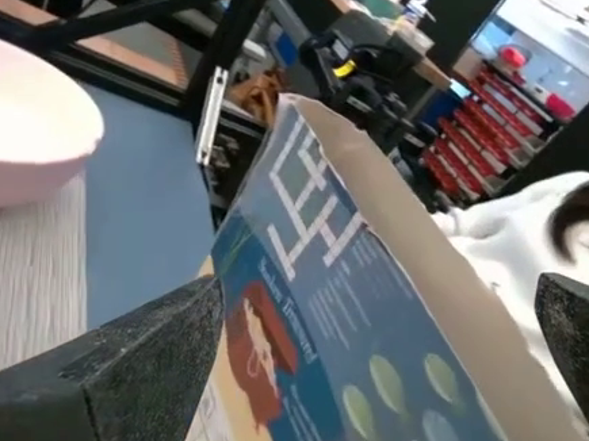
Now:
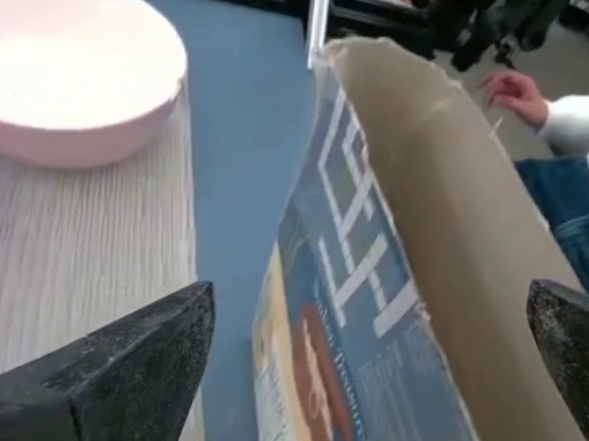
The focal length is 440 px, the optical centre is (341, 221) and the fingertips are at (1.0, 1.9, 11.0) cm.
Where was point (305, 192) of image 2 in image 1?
[253, 199]
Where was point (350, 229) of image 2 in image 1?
[302, 206]
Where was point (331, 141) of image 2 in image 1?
[286, 152]
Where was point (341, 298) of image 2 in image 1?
[292, 258]
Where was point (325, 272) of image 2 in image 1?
[275, 248]
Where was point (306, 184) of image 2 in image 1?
[255, 192]
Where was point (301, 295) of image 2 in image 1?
[243, 279]
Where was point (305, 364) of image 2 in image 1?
[245, 335]
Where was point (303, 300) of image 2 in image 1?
[247, 282]
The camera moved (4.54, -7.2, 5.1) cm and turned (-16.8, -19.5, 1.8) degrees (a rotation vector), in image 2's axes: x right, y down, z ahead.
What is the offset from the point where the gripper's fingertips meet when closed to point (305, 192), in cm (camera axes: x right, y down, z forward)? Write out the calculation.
Same point in image 1: (253, 199)
Lens distortion: small
Corrected for the turn = (253, 199) rotated by (16.8, 19.5, -1.8) degrees = (402, 64)
Shift in y = 64 - 192 = -128 px
Pixels from centre = 64 - 221 = -157 px
Depth = (focal length · move down - pixels from centre · move ahead) / shift = (440 · (-7.2) - (-157) · 5.1) / (-128) = (-3168 - (-800.7)) / (-128) = -2367.3 / (-128) = 18.5 cm
Right of the camera = (x - centre x) · depth / focal length = (305 - 341) · 18.5 / 440 = -1.5 cm
Down from the camera = (y - centre y) · depth / focal length = (192 - 221) · 18.5 / 440 = -1.2 cm
From the fingertips = (right, down, depth) - fingertips = (-1.5, -1.2, 18.5) - (1.0, 1.9, 11.0) = (-2.5, -3.1, 7.5) cm
Between the fingers? no
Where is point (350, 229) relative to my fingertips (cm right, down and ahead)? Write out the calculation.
Same point in image 1: (302, 206)
Lens distortion: small
Corrected for the turn = (302, 206) rotated by (16.8, 19.5, -1.8) degrees = (455, 67)
Shift in y = 67 - 229 = -162 px
Pixels from centre = 67 - 221 = -154 px
Depth = (focal length · move down - pixels from centre · move ahead) / shift = (440 · (-7.2) - (-154) · 5.1) / (-162) = (-3168 - (-785.4)) / (-162) = -2382.6 / (-162) = 14.7 cm
Right of the camera = (x - centre x) · depth / focal length = (350 - 341) · 14.7 / 440 = 0.3 cm
Down from the camera = (y - centre y) · depth / focal length = (229 - 221) · 14.7 / 440 = 0.3 cm
From the fingertips = (right, down, depth) - fingertips = (0.3, 0.3, 14.7) - (1.0, 1.9, 11.0) = (-0.7, -1.6, 3.7) cm
Between the fingers? no
